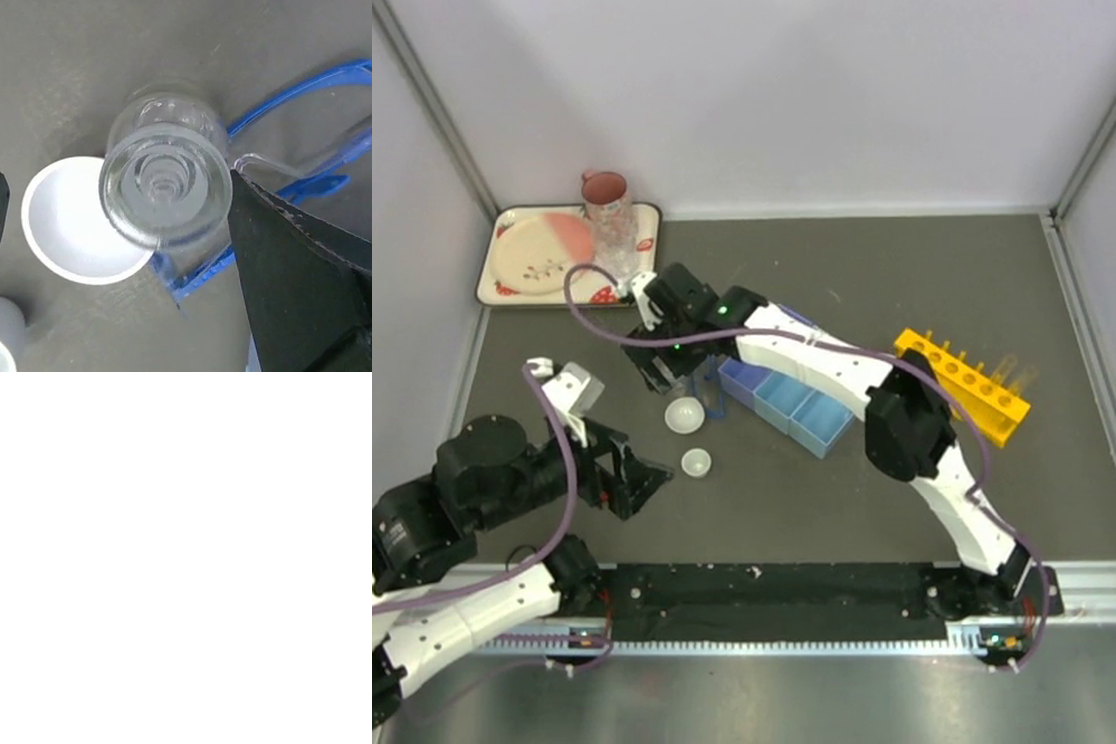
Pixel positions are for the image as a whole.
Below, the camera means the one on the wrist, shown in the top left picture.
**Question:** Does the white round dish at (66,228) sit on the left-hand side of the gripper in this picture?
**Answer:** Yep

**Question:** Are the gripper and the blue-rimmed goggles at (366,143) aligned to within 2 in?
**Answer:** Nope

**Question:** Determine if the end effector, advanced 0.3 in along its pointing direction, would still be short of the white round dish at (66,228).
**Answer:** Yep

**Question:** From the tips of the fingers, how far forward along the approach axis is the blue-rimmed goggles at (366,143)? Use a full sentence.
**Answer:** Ignoring sideways offset, the blue-rimmed goggles at (366,143) are ahead of the fingertips along the gripper's pointing direction by 1.6 in.

